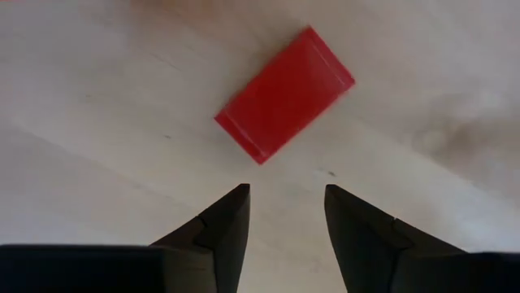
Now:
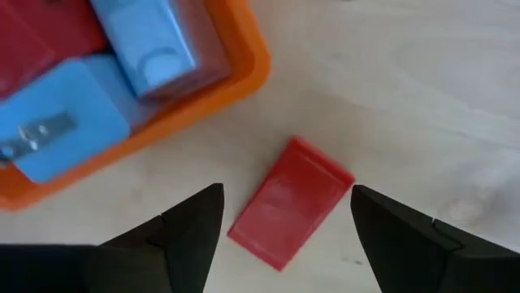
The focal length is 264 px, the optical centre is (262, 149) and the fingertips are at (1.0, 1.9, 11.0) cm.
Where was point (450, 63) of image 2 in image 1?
out of view
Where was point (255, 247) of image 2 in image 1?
[242, 136]
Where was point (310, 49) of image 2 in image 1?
out of view
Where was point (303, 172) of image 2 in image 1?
[308, 63]
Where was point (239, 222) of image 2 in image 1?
[231, 107]
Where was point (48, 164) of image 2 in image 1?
out of view
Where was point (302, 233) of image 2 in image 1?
[290, 129]
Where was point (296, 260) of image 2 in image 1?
[277, 155]
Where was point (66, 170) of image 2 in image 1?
out of view
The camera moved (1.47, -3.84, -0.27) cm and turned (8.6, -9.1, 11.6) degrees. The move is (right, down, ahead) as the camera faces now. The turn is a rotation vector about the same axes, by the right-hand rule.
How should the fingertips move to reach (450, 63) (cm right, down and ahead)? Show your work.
In image 1: out of view, so can't triangulate
Depth by eye ~ 12.0 cm
Right of the camera ~ 8.7 cm
Down from the camera ~ -4.0 cm
From the fingertips = (right, down, depth) - fingertips = (8.7, -4.0, 12.0) - (1.0, 1.9, 11.0) = (7.7, -5.9, 1.0) cm
Is that point where the fingertips would close? no
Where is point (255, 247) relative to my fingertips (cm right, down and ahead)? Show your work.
In image 1: (242, 136)
Lens distortion: small
Without the rotation = (242, 136) rotated by (-8.6, 9.1, -11.6) degrees = (286, 176)
Parallax in y = 176 - 247 = -71 px
Pixels from centre = 176 - 149 = 27 px
Depth = (focal length * move down - pixels from centre * move ahead) / parallax = (264 * (-3.84) - 27 * (-0.27)) / (-71) = (-1013.76 - (-7.29)) / (-71) = -1006.47 / (-71) = 14.2 cm
Right of the camera = (x - centre x) * depth / focal length = (255 - 262) * 14.2 / 264 = -0.4 cm
Down from the camera = (y - centre y) * depth / focal length = (247 - 149) * 14.2 / 264 = 5.3 cm
From the fingertips = (right, down, depth) - fingertips = (-0.4, 5.3, 14.2) - (1.0, 1.9, 11.0) = (-1.4, 3.4, 3.2) cm
Is that point where the fingertips would close? no
